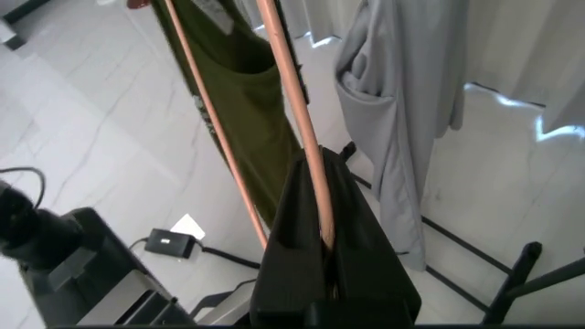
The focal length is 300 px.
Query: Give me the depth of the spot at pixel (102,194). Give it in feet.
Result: Looks like 5.1 feet.
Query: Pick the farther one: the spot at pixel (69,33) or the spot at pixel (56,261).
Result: The spot at pixel (69,33) sits farther back.
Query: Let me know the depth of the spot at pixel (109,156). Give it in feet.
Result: Approximately 5.6 feet.
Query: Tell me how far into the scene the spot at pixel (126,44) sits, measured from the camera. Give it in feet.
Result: Roughly 7.8 feet from the viewpoint.
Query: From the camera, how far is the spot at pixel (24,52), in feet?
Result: The depth is 8.8 feet.
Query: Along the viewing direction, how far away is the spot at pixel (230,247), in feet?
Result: It's roughly 4.0 feet from the lens.
